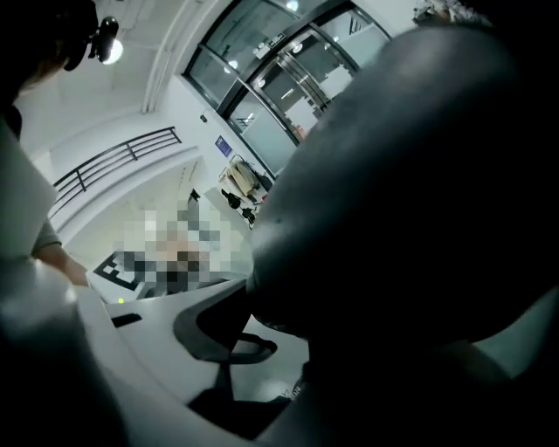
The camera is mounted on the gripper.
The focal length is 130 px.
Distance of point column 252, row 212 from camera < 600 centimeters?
Yes

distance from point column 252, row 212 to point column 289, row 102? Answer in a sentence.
Measured in 3D, the distance from point column 252, row 212 to point column 289, row 102 is 2513 millimeters.

